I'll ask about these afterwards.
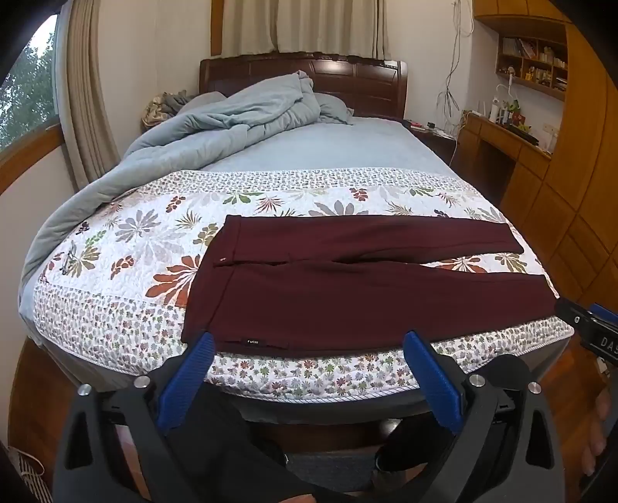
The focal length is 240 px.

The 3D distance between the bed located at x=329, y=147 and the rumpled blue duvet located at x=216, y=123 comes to 58 cm.
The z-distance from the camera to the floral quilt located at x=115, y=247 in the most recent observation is 48 cm.
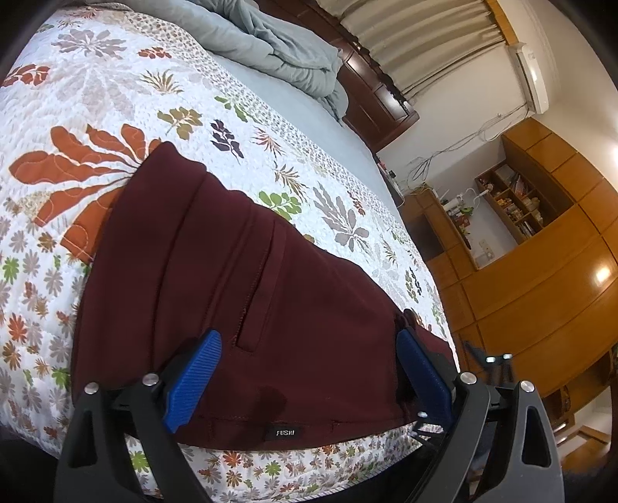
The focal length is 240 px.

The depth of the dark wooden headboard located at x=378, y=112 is 159 cm.
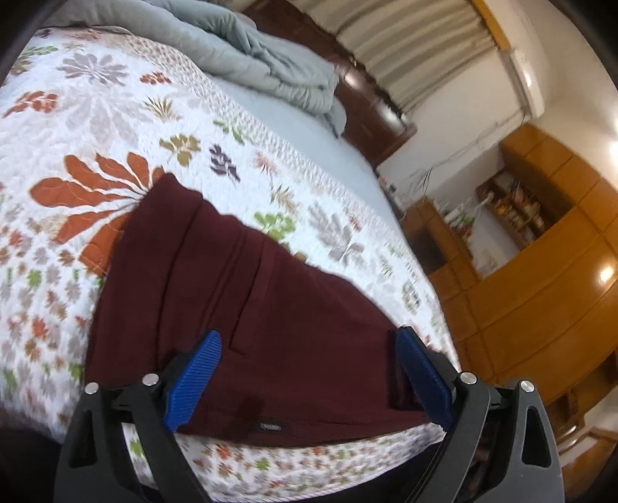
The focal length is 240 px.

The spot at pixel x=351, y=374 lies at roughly 24 cm from the camera.
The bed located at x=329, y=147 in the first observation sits 104 cm from the camera.
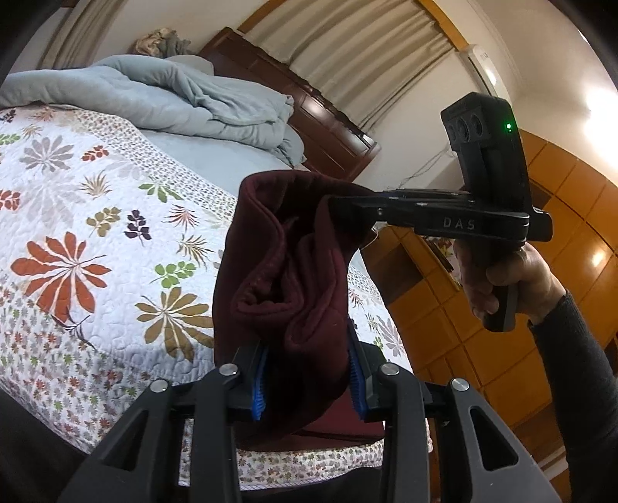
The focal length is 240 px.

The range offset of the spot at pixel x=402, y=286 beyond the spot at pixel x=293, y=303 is 206 cm.
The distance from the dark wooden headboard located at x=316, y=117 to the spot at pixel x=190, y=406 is 202 cm.
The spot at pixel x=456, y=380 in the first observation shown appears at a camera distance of 7 cm.
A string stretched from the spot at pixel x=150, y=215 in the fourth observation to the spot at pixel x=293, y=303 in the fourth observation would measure 48 cm.
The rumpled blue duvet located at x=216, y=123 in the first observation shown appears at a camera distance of 99 cm.
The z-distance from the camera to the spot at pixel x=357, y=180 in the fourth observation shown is 214 cm.
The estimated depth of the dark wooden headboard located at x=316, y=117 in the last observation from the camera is 166 cm.
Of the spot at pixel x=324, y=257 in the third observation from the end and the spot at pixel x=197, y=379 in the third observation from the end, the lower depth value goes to the spot at pixel x=197, y=379 in the third observation from the end.
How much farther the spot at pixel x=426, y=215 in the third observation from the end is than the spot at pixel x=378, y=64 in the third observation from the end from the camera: 78 cm.
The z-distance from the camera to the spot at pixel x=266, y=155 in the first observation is 97 cm.
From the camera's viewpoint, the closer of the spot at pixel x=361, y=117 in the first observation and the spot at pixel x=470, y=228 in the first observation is the spot at pixel x=470, y=228 in the first observation.
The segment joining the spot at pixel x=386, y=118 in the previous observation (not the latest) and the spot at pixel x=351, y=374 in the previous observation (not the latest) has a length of 202 cm.
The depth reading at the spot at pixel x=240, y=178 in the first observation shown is 81 cm.
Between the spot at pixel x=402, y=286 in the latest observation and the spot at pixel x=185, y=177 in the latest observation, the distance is 206 cm.
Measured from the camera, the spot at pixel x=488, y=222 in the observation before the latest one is 213 cm away.
